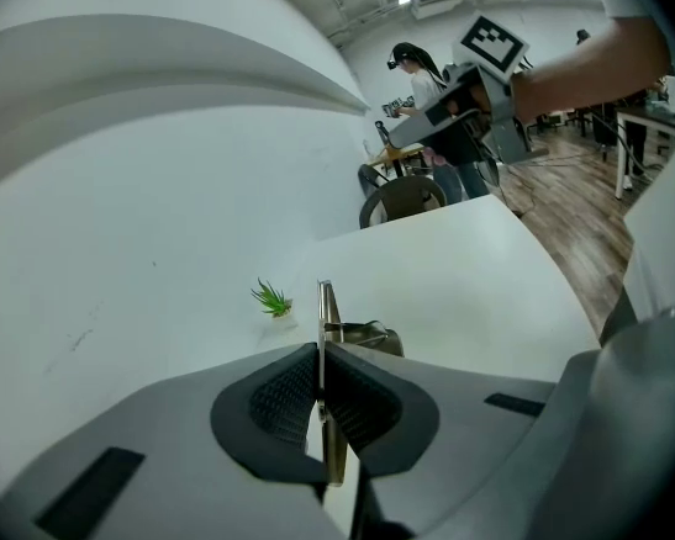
From the camera, the spot at pixel column 427, row 261 is more distant than the spot at pixel column 165, row 295 by 13.3 centimeters.
The scene depth at the spot at pixel column 369, row 163 is 171.9 centimeters.
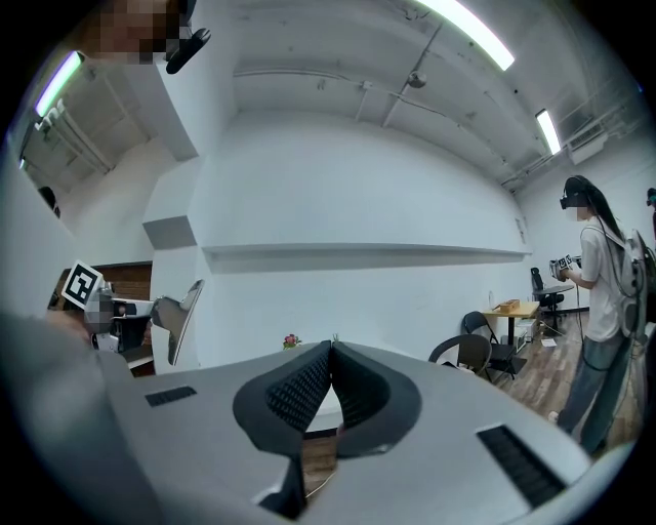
From the camera, the spot at pixel column 414, row 321 is more distant than the spot at pixel column 278, row 211 by 21.7 centimeters.
The scene depth at the spot at pixel column 282, row 191 is 105.1 centimeters.
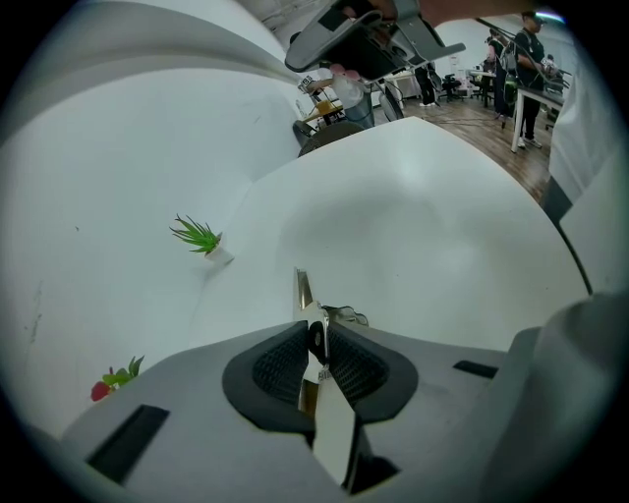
From the camera, the spot at pixel column 275, row 148 is more distant than the spot at pixel column 220, row 256 by 52.3 centimeters.
The scene depth at the spot at pixel column 215, row 329 is 20.2 centimeters.
